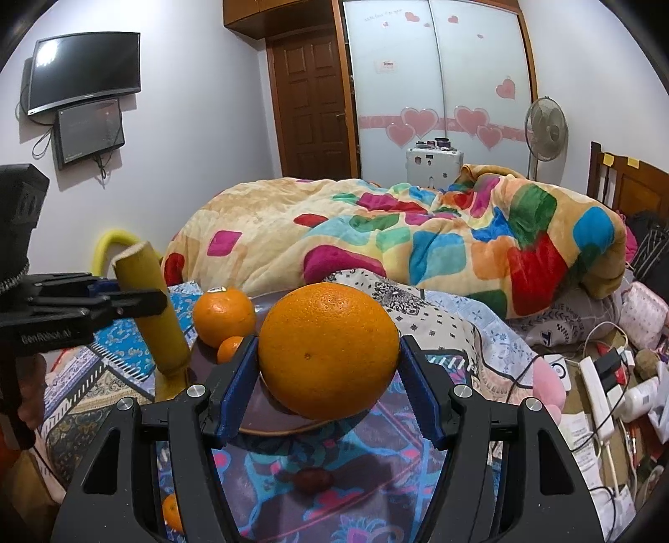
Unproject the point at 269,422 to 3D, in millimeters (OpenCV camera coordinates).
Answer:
(-42, 107, 166)

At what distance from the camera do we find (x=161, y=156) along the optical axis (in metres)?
1.24

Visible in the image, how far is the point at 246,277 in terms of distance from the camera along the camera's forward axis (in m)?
0.53

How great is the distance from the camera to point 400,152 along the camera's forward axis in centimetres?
175.8

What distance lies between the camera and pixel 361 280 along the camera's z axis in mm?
414

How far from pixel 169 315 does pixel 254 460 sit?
5.08 inches

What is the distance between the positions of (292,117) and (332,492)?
2884 mm

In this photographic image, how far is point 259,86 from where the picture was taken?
2135 millimetres

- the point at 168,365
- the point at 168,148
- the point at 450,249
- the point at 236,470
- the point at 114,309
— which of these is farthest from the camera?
the point at 168,148

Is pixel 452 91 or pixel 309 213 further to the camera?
pixel 452 91

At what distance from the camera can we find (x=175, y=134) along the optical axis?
130.4 cm

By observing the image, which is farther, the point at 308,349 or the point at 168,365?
the point at 168,365

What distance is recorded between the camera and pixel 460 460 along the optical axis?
0.04 meters

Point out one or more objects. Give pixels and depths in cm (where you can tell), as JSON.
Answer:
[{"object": "small orange", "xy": [229, 349]}, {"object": "dark plate", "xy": [272, 426], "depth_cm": 15.9}]

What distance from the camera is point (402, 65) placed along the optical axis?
4.514 feet

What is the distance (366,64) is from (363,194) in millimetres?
1413

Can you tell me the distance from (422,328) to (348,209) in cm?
59.2

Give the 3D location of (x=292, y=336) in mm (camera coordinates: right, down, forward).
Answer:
(-14, 23, 99)
